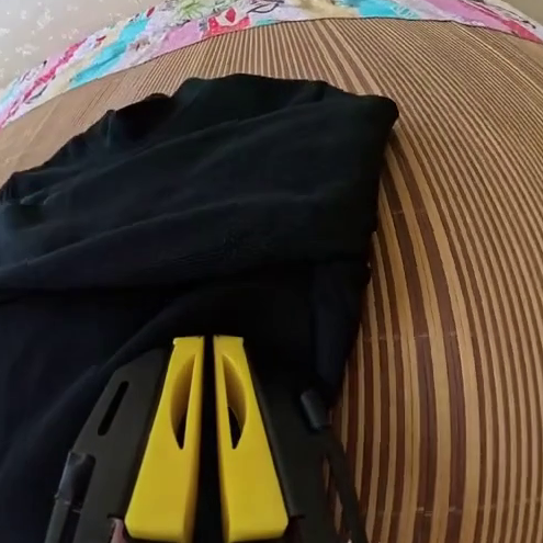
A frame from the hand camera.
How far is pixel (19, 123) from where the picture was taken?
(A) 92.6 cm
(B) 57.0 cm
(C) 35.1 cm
(B) 57.0 cm
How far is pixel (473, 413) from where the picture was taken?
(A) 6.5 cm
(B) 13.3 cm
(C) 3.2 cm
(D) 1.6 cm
(B) 13.3 cm
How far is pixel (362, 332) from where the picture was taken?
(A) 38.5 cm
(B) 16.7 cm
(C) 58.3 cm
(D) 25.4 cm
(B) 16.7 cm
